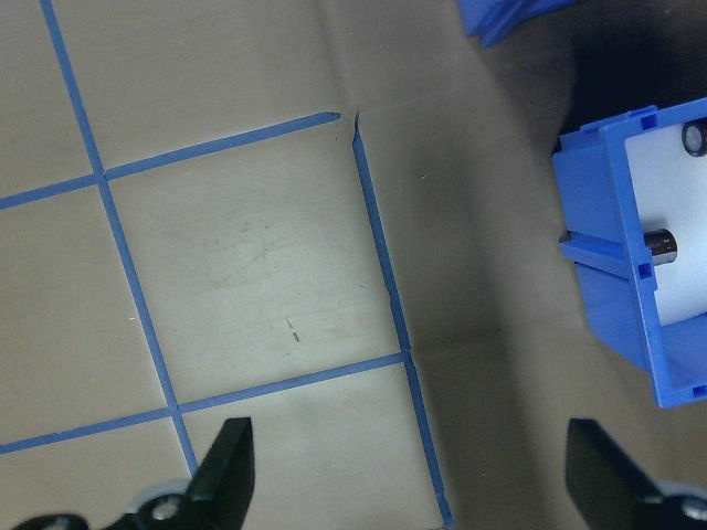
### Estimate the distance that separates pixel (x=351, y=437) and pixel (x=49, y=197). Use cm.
37.3

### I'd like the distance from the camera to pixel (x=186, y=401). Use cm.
51.1

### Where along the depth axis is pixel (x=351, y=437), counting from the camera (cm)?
51.2

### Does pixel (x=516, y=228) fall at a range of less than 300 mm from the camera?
Nope.

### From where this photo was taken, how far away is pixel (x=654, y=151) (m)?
0.451

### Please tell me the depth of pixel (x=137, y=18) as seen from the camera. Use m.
0.455

